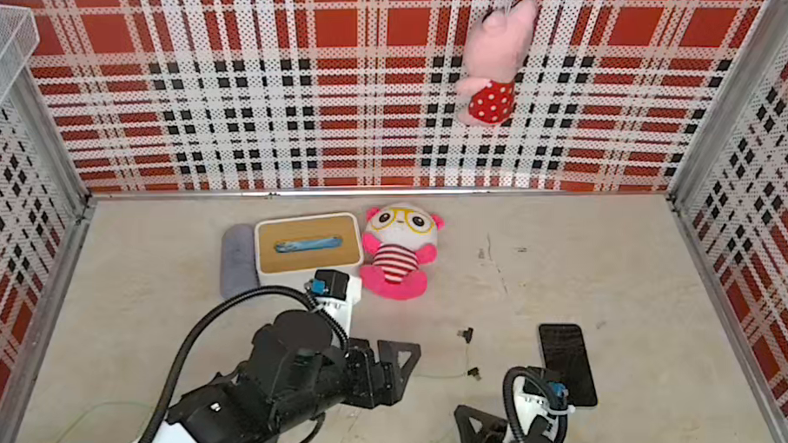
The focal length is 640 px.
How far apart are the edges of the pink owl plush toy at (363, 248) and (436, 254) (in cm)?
12.3
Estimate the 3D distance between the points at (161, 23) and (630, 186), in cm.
91.8
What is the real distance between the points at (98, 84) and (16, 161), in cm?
18.8
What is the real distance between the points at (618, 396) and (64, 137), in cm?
104.3
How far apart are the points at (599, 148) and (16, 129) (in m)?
1.047
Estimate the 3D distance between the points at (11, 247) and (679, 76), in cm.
115.4
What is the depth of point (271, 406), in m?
0.568
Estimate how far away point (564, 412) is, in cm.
68.2
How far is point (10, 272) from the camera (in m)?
1.057
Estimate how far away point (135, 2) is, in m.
0.969
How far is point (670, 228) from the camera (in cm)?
119.4
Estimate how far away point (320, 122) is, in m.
1.171
